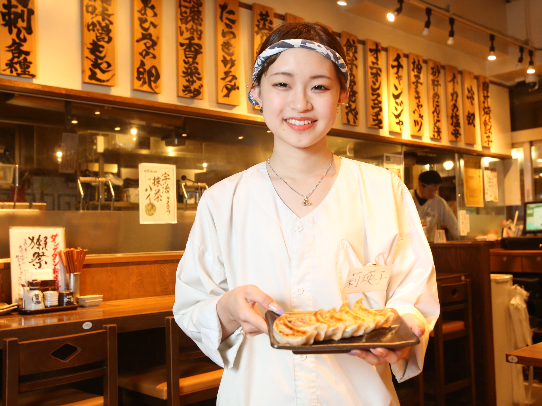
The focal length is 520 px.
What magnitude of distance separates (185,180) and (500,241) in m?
3.67

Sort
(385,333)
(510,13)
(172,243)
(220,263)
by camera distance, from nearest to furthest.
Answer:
(385,333)
(220,263)
(172,243)
(510,13)

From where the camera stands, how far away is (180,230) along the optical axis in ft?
11.5

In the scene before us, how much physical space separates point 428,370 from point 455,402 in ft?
0.94

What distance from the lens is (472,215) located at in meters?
5.56

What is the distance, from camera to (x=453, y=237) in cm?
525

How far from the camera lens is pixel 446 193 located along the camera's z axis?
208 inches

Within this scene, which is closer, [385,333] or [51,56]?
[385,333]

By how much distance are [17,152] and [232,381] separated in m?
2.31

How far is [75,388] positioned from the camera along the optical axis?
9.28 ft

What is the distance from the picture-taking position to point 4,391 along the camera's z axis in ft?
6.36

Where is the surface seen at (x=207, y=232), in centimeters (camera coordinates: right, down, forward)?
(-15, 7, 120)

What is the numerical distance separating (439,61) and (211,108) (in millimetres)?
2947

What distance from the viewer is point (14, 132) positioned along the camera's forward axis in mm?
2883

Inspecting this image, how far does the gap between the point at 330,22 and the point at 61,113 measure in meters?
2.37

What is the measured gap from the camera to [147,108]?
129 inches

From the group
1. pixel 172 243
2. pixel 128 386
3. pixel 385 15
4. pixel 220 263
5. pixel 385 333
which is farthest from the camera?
pixel 385 15

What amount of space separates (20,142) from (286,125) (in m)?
2.29

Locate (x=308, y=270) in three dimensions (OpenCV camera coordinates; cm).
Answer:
(8, 15, 111)

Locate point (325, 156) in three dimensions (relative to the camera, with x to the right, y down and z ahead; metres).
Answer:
(0.13, -0.11, 1.24)

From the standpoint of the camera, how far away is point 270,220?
1150mm

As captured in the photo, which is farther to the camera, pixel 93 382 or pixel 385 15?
pixel 385 15

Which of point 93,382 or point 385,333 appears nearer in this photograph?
point 385,333
